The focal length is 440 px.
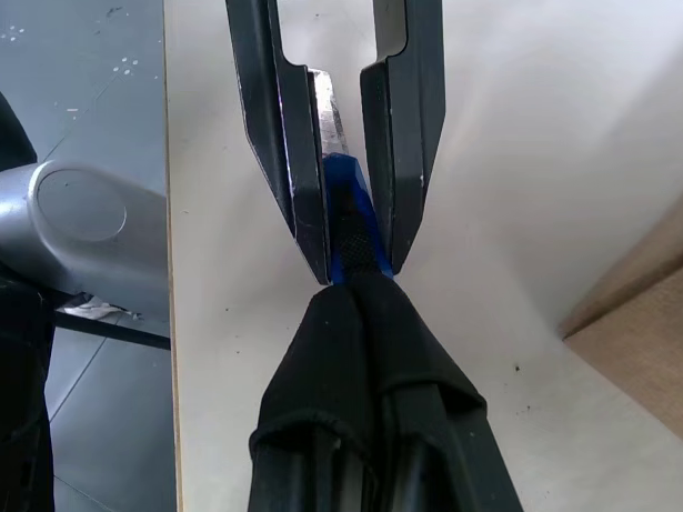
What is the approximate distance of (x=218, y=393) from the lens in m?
0.12

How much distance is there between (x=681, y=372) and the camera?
102mm

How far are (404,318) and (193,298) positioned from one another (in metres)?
0.08

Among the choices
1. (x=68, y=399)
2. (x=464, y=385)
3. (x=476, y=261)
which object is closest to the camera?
(x=464, y=385)

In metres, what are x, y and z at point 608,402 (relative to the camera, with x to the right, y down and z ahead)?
(0.067, 0.037, 0.110)

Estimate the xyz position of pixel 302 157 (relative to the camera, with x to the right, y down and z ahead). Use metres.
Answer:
(-0.008, -0.020, 0.089)

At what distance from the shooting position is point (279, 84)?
84 millimetres

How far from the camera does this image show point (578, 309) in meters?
0.12

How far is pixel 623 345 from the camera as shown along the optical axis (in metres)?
0.11

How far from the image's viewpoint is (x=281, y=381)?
0.06 metres

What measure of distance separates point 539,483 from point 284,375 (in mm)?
79

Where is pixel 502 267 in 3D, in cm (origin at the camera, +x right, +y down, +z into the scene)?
(4.7, 0.3, 13.0)

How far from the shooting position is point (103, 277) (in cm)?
30.7

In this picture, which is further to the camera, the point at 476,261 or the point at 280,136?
the point at 476,261

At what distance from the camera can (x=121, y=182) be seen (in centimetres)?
32.6

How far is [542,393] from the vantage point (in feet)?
0.37

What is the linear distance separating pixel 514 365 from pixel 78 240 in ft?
0.92

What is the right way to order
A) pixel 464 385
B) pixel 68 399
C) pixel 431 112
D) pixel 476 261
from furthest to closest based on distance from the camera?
pixel 68 399 → pixel 476 261 → pixel 431 112 → pixel 464 385

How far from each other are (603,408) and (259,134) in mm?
105

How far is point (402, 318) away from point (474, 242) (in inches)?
2.81

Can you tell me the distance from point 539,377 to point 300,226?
74 mm

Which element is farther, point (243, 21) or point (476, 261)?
point (476, 261)
